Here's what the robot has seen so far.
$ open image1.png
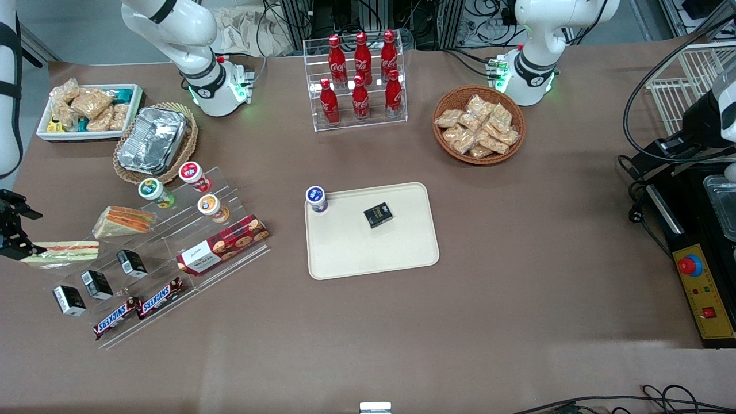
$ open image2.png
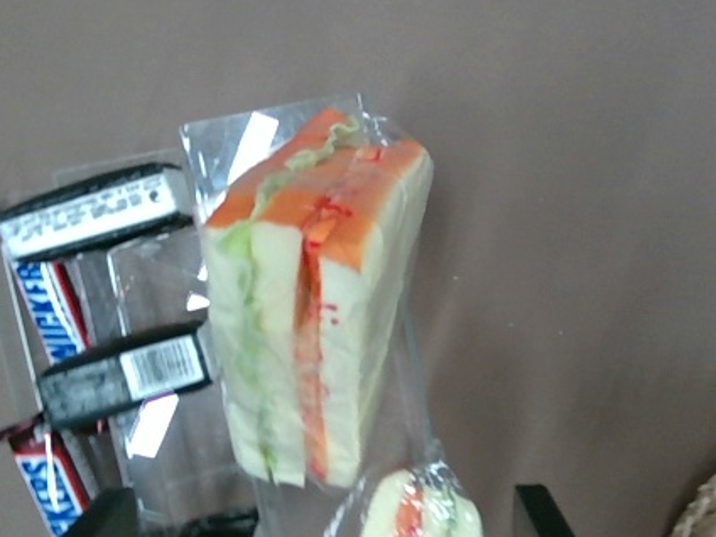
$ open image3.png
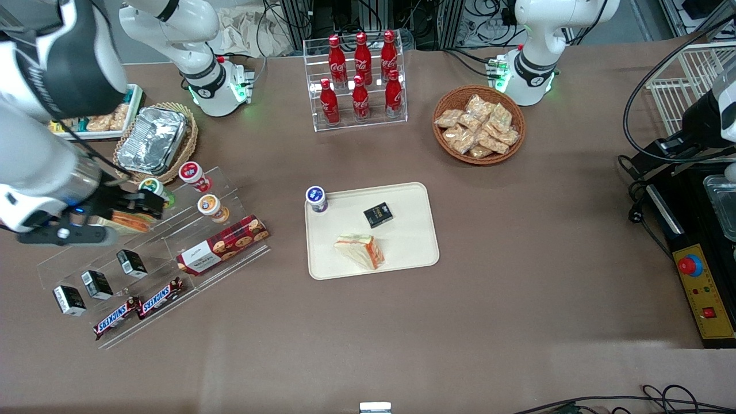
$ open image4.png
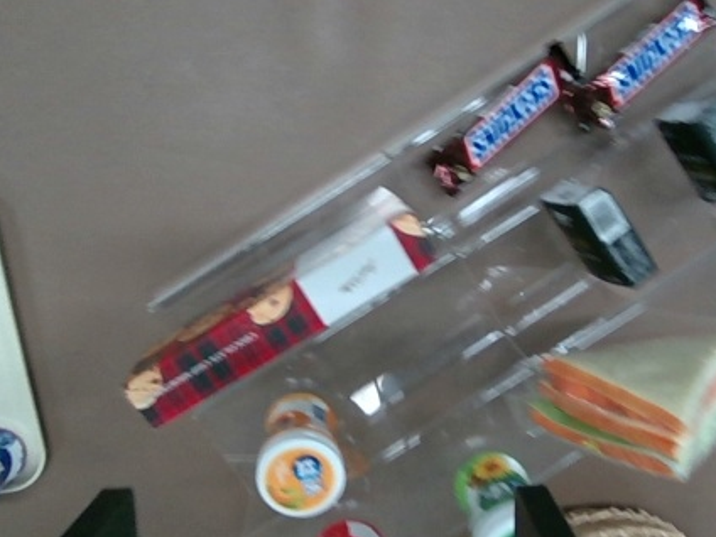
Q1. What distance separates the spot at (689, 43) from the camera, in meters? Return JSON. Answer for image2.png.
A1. {"result_m": 0.404}

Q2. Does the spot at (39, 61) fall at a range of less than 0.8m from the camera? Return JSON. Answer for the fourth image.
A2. {"result": true}

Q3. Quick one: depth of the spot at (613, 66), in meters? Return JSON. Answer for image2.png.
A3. {"result_m": 0.406}

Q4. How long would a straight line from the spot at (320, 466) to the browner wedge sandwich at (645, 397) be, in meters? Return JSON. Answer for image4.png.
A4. {"result_m": 0.198}

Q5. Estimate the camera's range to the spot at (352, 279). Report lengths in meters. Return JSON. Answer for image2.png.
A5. {"result_m": 0.159}

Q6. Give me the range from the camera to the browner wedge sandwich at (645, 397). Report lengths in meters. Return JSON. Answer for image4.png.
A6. {"result_m": 0.342}

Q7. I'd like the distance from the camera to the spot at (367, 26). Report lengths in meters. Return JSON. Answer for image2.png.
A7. {"result_m": 0.406}

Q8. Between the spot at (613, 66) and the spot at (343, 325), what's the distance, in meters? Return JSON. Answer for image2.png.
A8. {"result_m": 0.319}

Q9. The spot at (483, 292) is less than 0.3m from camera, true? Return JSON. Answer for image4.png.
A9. {"result": false}

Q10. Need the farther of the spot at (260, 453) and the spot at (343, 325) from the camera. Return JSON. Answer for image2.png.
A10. {"result": "spot at (260, 453)"}

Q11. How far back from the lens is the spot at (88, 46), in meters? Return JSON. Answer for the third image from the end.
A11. {"result_m": 0.409}

